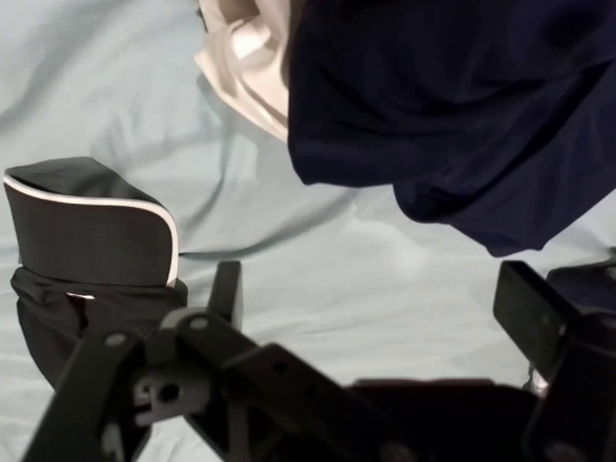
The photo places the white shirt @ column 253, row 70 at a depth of 22.5 centimeters.
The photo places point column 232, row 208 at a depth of 34.4 centimeters.
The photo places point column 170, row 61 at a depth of 27.8 centimeters.
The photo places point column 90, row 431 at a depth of 7.9 centimeters.
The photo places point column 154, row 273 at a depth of 35.8 centimeters.
